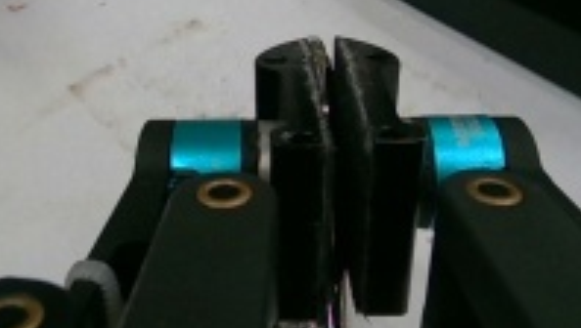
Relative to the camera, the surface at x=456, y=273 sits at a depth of 75 mm.
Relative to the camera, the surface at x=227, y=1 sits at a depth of 336 mm.
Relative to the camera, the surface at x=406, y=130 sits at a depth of 86 mm.
